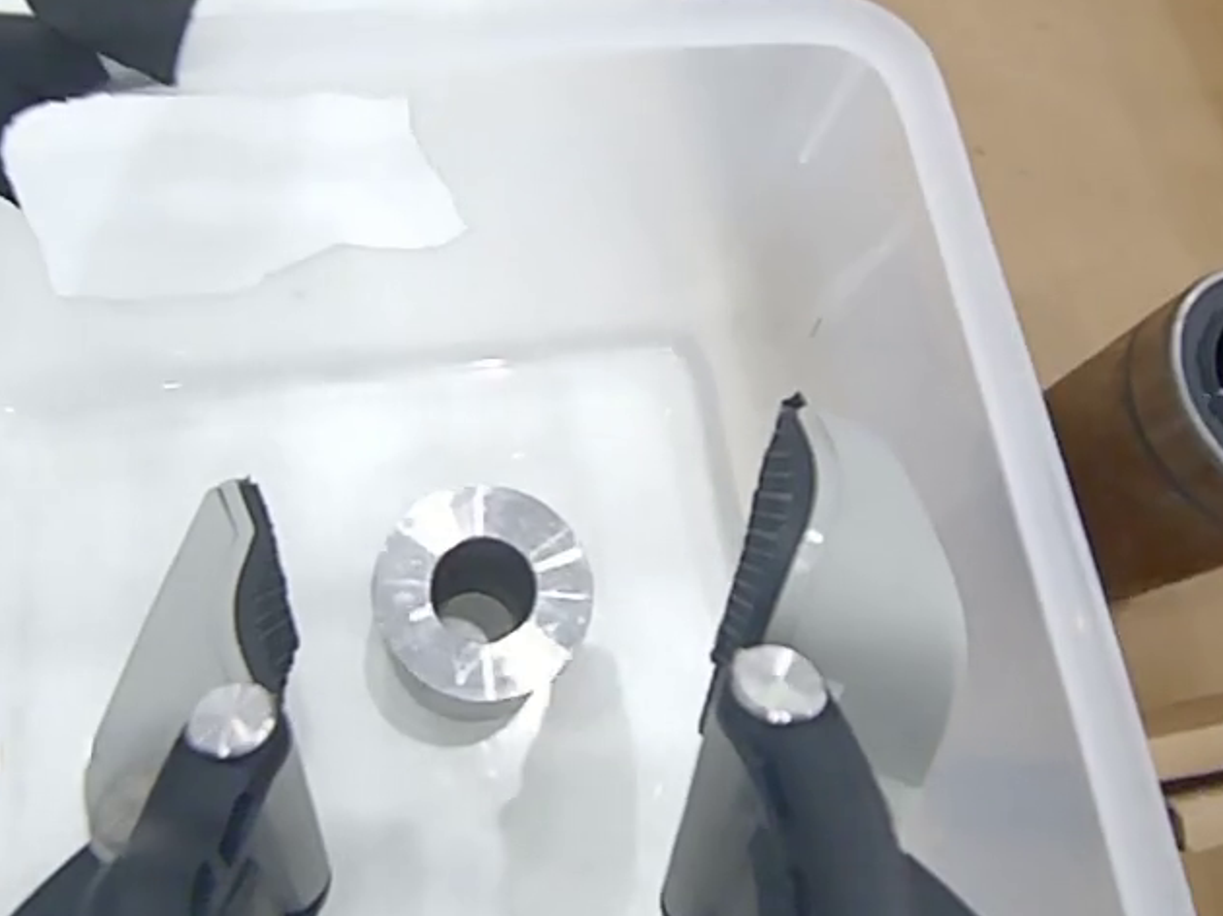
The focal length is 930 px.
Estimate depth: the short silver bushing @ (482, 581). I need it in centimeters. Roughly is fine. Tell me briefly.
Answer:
About 17 cm.
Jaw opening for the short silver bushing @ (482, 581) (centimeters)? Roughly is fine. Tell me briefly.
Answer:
Around 4 cm, I'd say.
